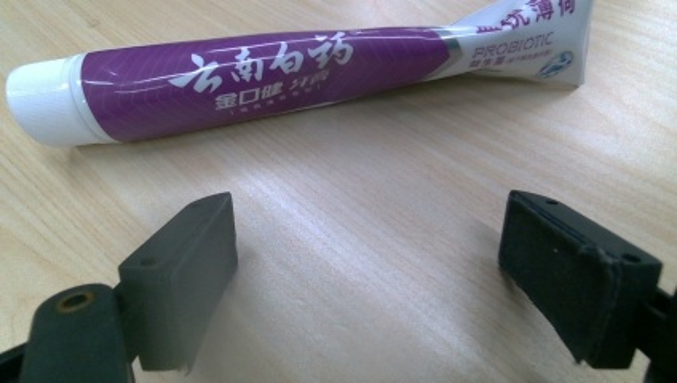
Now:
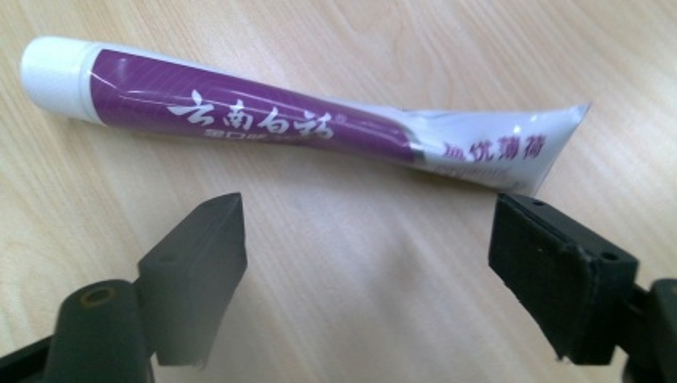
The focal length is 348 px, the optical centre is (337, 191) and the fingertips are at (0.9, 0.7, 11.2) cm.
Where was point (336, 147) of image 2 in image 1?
[358, 74]
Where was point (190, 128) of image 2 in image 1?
[199, 101]
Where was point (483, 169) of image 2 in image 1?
[524, 40]
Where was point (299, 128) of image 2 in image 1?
[315, 55]
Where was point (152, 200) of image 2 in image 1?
[176, 205]
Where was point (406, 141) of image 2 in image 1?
[436, 35]
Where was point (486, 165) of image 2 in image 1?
[525, 31]
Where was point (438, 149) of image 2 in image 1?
[471, 30]
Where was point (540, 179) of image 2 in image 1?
[585, 43]
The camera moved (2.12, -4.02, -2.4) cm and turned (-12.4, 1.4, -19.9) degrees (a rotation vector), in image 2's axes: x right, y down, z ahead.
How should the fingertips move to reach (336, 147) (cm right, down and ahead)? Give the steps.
Same point in image 1: (358, 74)
Lens distortion: small
Without the rotation = (358, 74) rotated by (12.4, -1.4, 19.9) degrees = (407, -1)
Shift in y = -1 - 147 = -148 px
Pixels from centre = -1 - 191 = -192 px
Depth = (focal length · move down - pixels from centre · move ahead) / shift = (348 · (-4.02) - (-192) · (-2.4)) / (-148) = (-1398.96 - 460.8) / (-148) = -1859.76 / (-148) = 12.6 cm
Right of the camera = (x - centre x) · depth / focal length = (336 - 337) · 12.6 / 348 = 0.0 cm
Down from the camera = (y - centre y) · depth / focal length = (147 - 191) · 12.6 / 348 = -1.6 cm
Offset = (right, down, depth) - fingertips = (0.0, -1.6, 12.6) - (0.9, 0.7, 11.2) = (-0.9, -2.3, 1.4) cm
If I closed now, would that point be between the fingertips? no
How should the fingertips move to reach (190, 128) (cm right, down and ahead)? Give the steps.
Same point in image 1: (199, 101)
Lens distortion: small
Without the rotation = (199, 101) rotated by (12.4, -1.4, 19.9) degrees = (232, -35)
Shift in y = -35 - 128 = -163 px
Pixels from centre = -35 - 191 = -226 px
Depth = (focal length · move down - pixels from centre · move ahead) / shift = (348 · (-4.02) - (-226) · (-2.4)) / (-163) = (-1398.96 - 542.4) / (-163) = -1941.36 / (-163) = 11.9 cm
Right of the camera = (x - centre x) · depth / focal length = (190 - 337) · 11.9 / 348 = -5.0 cm
Down from the camera = (y - centre y) · depth / focal length = (128 - 191) · 11.9 / 348 = -2.2 cm
Offset = (right, down, depth) - fingertips = (-5.0, -2.2, 11.9) - (0.9, 0.7, 11.2) = (-5.9, -2.9, 0.7) cm
If I closed now, would that point be between the fingertips? no
